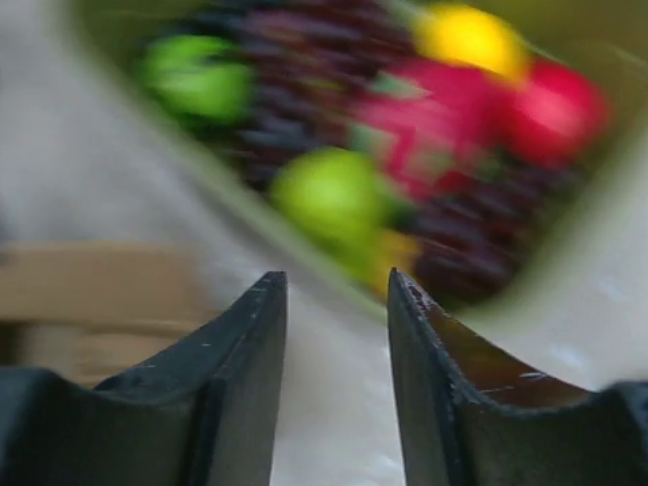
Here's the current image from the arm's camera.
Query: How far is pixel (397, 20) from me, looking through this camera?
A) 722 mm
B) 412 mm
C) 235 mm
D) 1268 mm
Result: B
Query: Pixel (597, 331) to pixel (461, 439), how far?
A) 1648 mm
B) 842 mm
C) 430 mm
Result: C
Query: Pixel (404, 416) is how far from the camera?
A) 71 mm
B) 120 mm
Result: B
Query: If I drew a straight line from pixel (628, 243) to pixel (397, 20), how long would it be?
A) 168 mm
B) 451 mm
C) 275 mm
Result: C
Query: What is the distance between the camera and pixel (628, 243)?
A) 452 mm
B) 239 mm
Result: A
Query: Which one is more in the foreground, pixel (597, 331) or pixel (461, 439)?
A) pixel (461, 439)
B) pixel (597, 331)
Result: A
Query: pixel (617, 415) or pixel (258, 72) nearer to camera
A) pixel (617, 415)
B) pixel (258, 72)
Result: A
